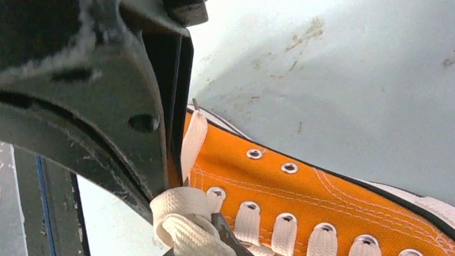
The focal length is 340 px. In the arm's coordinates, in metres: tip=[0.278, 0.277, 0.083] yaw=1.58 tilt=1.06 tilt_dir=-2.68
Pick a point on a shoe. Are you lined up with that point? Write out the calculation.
Shoe: at (334, 228)
Spot straight below the gripper: (208, 218)
Gap right in the image ≈ 0.044 m
Gap up in the image ≈ -0.005 m
Image right, in the arm's axes = (cos(yaw), sin(yaw)) = (cos(1.58), sin(1.58)) = (-0.009, 1.000)
Image up, in the arm's axes = (-sin(yaw), cos(yaw)) = (-1.000, -0.009)
Move = gap right × image right + gap up × image up = 0.044 × (-0.009, 1.000) + (-0.005) × (-1.000, -0.009) = (0.005, 0.044) m
New position = tip + move = (0.278, 0.277) + (0.005, 0.044) = (0.283, 0.321) m
Distance to move = √(0.005² + 0.044²) = 0.044 m
Lined up (within 0.02 m)? 0.044 ≥ 0.02, so no
